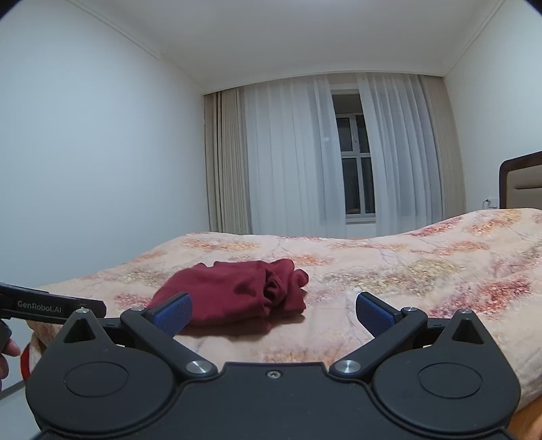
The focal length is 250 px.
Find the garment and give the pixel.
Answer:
(234, 291)

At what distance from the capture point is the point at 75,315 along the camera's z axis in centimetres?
7.1

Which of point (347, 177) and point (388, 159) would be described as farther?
point (347, 177)

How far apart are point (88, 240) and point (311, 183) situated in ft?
7.732

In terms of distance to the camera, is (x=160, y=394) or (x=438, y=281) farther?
(x=438, y=281)

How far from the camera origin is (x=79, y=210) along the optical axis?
51.49 inches

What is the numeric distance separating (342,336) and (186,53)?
294.5 centimetres

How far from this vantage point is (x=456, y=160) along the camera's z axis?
242.9cm

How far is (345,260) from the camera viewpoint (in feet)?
2.236

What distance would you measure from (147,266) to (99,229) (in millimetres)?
1186

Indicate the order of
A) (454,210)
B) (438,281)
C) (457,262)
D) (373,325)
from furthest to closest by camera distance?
(454,210)
(457,262)
(438,281)
(373,325)

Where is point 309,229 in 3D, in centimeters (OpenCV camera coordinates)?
(41.8, -5.2, 294.6)

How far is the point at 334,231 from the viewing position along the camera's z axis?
289.9 cm

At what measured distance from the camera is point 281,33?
6.431 ft

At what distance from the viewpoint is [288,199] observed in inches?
116.88

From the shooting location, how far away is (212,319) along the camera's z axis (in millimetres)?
308

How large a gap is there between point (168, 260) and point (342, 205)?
2432mm

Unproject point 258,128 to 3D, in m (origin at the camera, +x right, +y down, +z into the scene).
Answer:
(-0.195, -1.304, 2.958)
